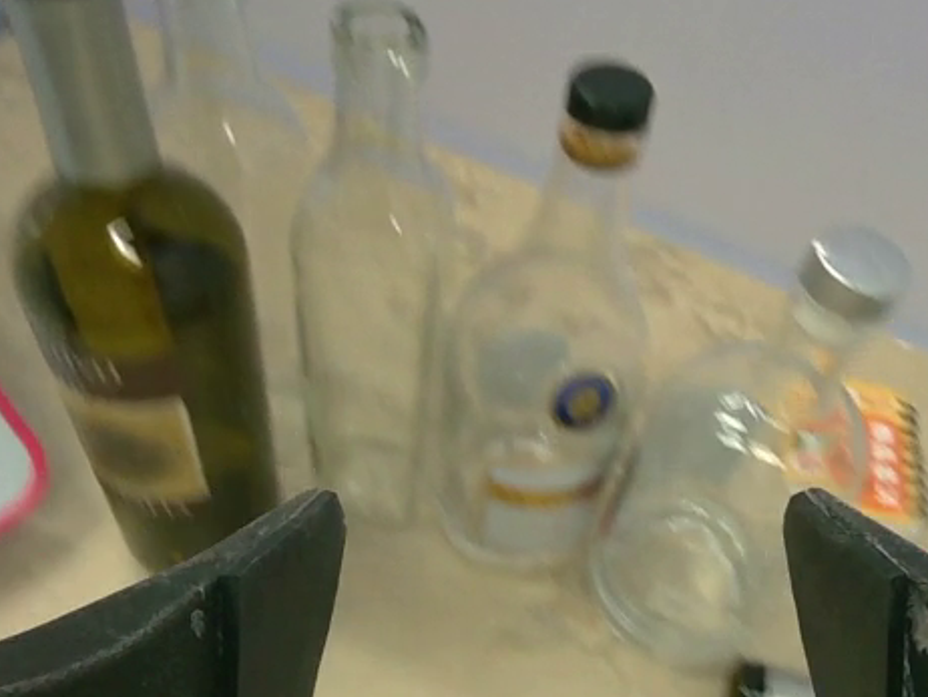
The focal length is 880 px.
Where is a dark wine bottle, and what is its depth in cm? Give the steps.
Pixel: (133, 354)
Edge pixels: (15, 271), (211, 189)
Size in pixels = sqrt((211 - 15)^2 + (271 - 189)^2) = 212 px
True size ≈ 6.5 cm
Distance = focal length * true size / size in pixels = 880 * 6.5 / 212 = 27.0 cm
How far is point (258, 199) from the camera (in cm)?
32.8
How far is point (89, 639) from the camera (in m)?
0.083
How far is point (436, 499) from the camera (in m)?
0.448
